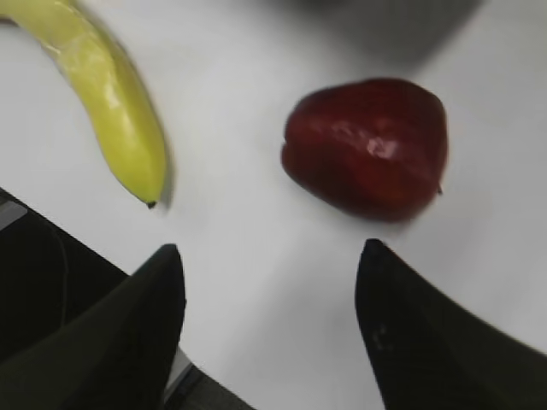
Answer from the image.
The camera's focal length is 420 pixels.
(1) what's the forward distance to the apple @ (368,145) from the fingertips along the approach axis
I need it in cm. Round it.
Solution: ~8 cm.
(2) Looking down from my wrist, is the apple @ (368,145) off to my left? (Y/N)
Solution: N.
